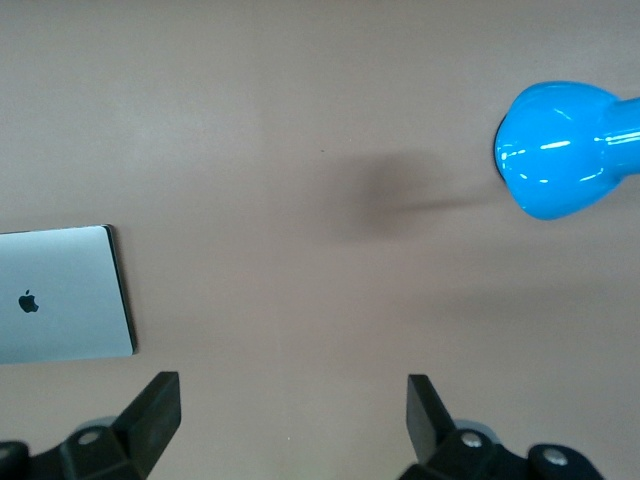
> If you measured straight from pixel 577,102 to pixel 523,407 with a ruler, what would you get? (in cm) Number only.
50.2
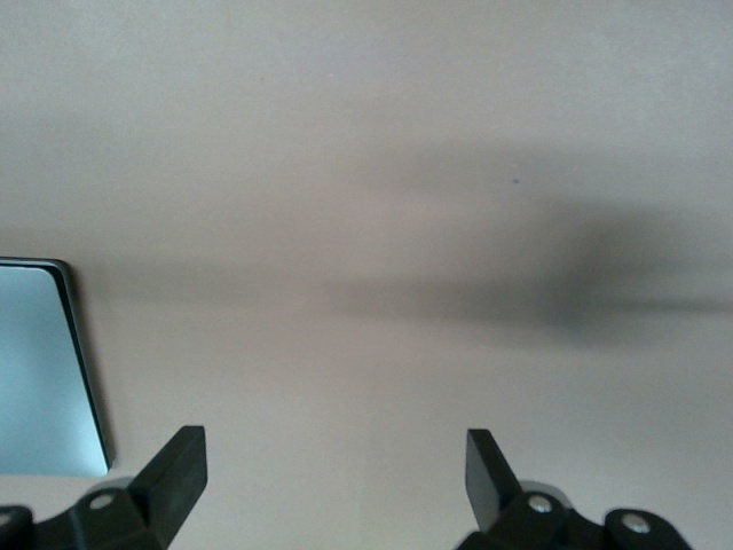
> If you measured straight from pixel 402,211 to pixel 442,324 with a ruler, what would you get? (in cm) Number only.
9.9
